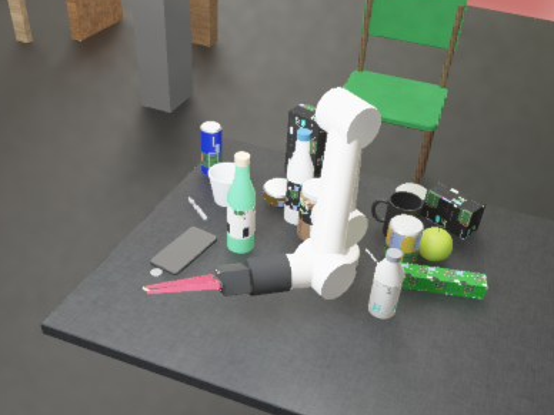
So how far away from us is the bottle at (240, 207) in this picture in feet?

4.2 ft

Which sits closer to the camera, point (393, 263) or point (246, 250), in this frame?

Point (393, 263)

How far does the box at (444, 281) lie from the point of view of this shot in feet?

4.1 ft

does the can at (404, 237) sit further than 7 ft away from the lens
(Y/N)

N

